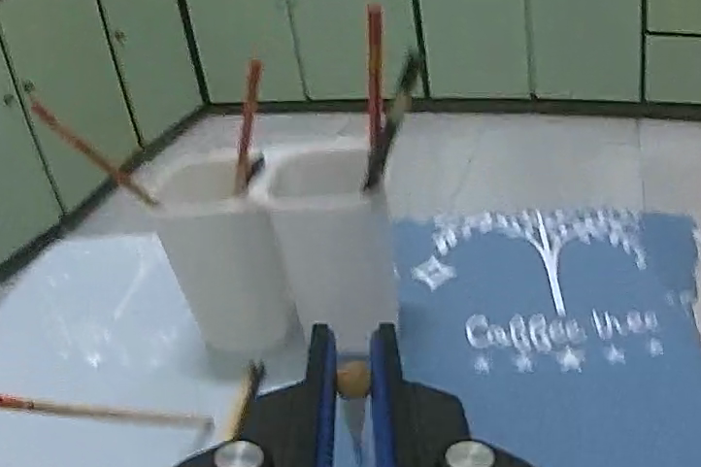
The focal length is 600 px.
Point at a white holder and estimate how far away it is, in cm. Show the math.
Pixel: (336, 231)
Endpoints: (284, 267), (392, 233)
Size in pixels = √((392 - 284)² + (267 - 233)²) = 113 px
Physical size ≈ 6.8 cm
Distance = focal length × physical size / size in pixels = 600 × 6.8 / 113 = 36.1 cm
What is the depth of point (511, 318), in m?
0.391
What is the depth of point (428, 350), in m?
0.381
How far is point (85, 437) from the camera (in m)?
0.348
